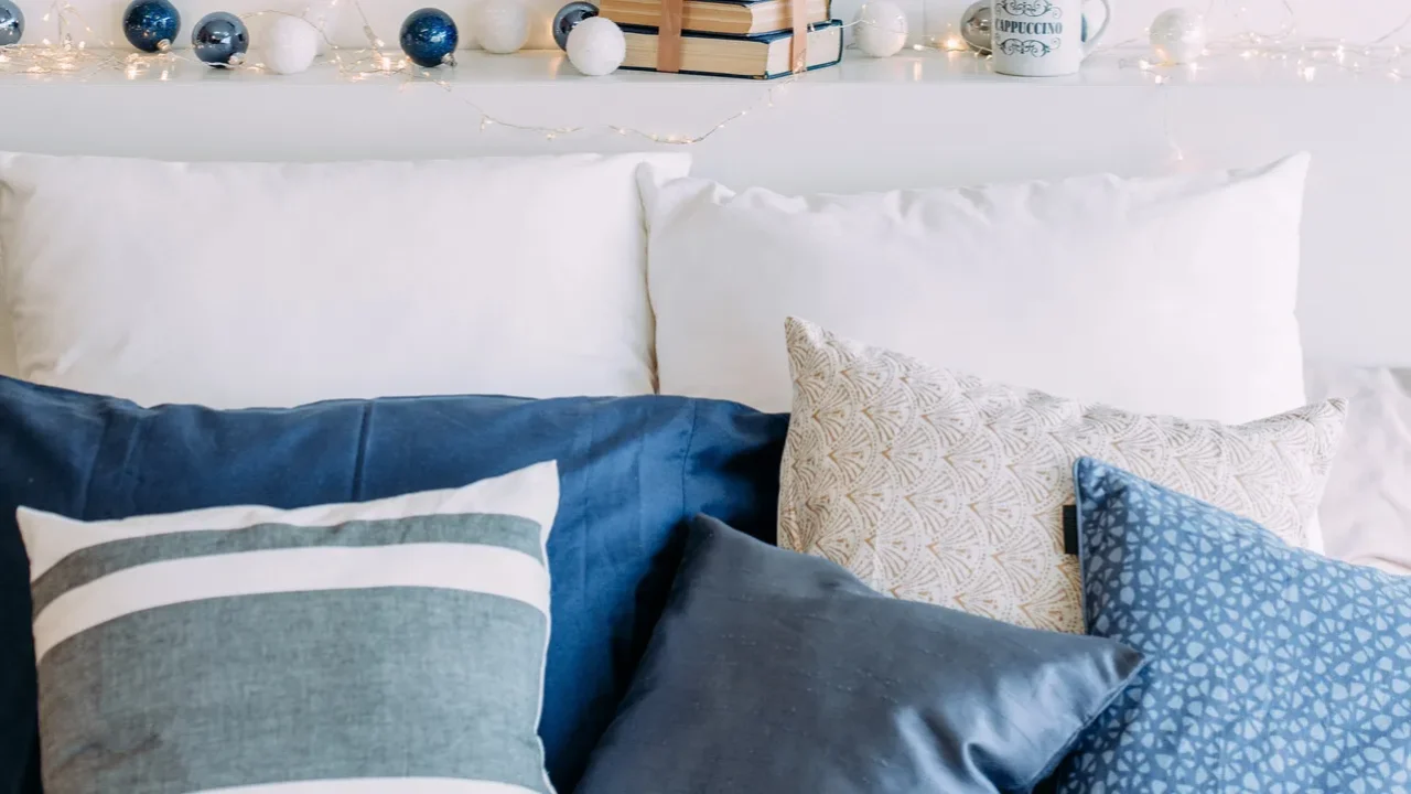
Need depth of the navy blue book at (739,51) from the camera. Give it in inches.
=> 77.1 in
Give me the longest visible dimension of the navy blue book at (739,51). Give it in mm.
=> 211 mm
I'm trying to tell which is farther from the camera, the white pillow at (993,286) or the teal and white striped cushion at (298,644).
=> The white pillow
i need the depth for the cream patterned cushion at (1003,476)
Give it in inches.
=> 61.6 in
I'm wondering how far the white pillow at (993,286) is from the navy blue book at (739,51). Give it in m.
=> 0.390 m
